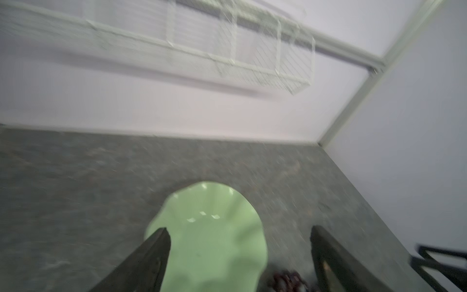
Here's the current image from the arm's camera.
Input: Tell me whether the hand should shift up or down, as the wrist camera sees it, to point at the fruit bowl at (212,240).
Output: Down.
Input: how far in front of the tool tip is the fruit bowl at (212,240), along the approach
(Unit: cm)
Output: About 17.5 centimetres.
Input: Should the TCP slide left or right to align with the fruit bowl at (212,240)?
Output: Left.
